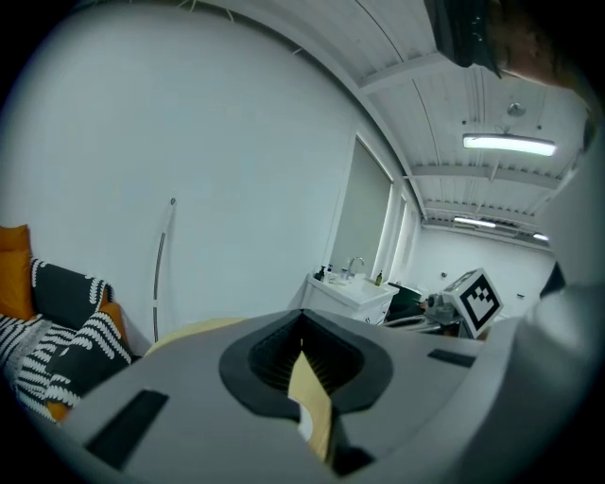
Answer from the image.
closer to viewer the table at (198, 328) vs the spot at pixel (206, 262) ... table at (198, 328)
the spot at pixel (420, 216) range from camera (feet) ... 11.9
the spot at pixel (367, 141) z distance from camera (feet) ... 5.2
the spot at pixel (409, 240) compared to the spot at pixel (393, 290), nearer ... spot at pixel (393, 290)
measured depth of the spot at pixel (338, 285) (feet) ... 3.9
